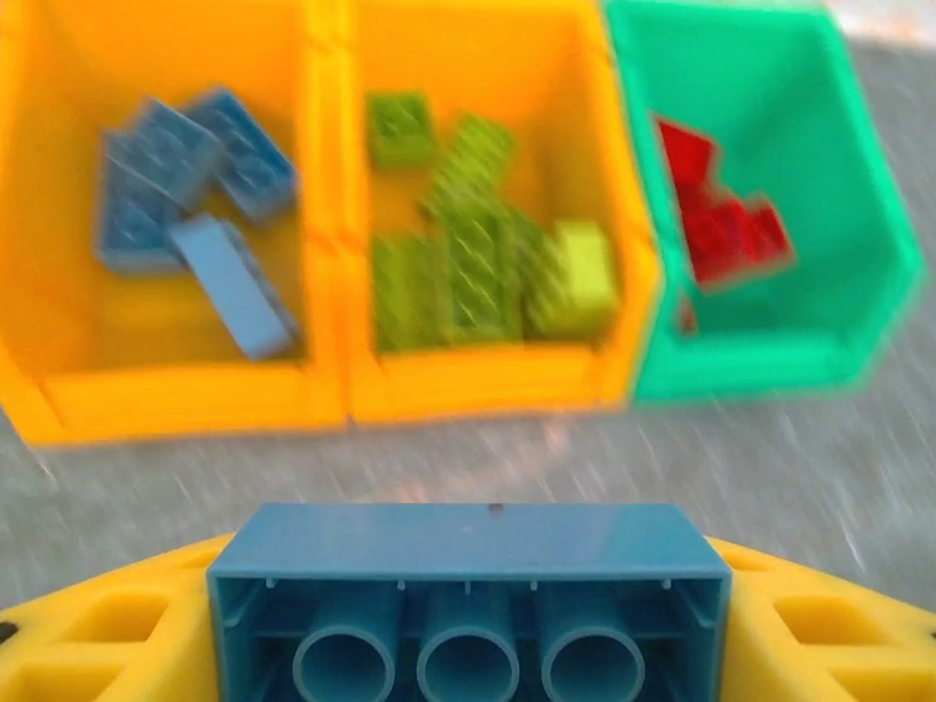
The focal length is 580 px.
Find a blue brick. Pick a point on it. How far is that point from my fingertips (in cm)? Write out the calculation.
Where the fingertips would meet: pixel (468, 565), depth ~ 9.4 cm
Blue brick: pixel (258, 174), depth ~ 26.8 cm
Ahead = object depth - fingertip depth = 26.8 - 9.4 = 17.4 cm
Right of the fingertips ~ -9.6 cm
Down from the fingertips ~ -11.8 cm
Straight-line distance = sqrt(ahead**2 + right**2 + down**2) = sqrt(17.4**2 + (-9.6)**2 + (-11.8)**2) = 23.1 cm
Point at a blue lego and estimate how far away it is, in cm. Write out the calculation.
Pixel: (345, 603)
Edge pixels: (212, 603), (727, 603)
Apparent span = 727 - 212 = 515 px
Physical span ~ 6.5 cm
Depth = focal length * physical span / apparent span = 580 * 6.5 / 515 = 7.3 cm
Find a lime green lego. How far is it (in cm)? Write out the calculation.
Pixel: (401, 132)
Edge pixels: (399, 94), (402, 166)
Apparent span = sqrt((402 - 399)**2 + (166 - 94)**2) = 72 px
Physical span ~ 3.6 cm
Depth = focal length * physical span / apparent span = 580 * 3.6 / 72 = 29.0 cm
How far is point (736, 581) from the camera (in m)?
0.07
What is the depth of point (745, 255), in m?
0.26
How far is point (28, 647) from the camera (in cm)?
6.0
